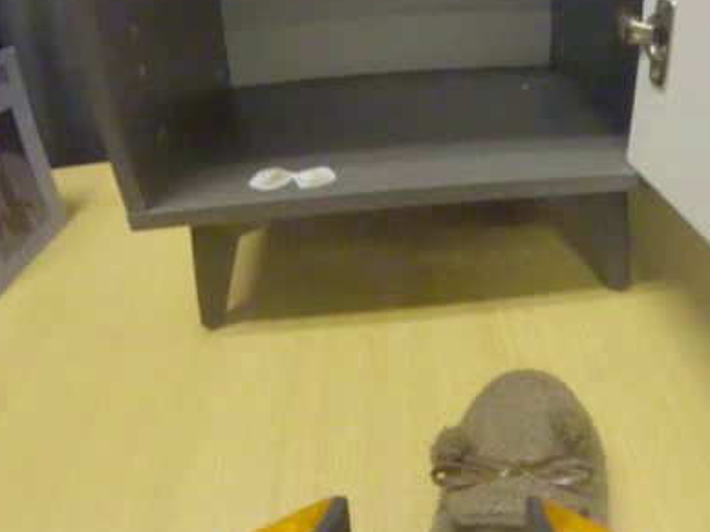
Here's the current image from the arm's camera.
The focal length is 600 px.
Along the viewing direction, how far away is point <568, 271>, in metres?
0.480
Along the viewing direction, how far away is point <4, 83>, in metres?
0.519
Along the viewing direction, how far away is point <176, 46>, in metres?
0.430
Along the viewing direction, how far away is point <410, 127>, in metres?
0.472
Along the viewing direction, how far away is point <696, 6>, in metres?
0.256
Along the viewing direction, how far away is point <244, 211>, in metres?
0.384
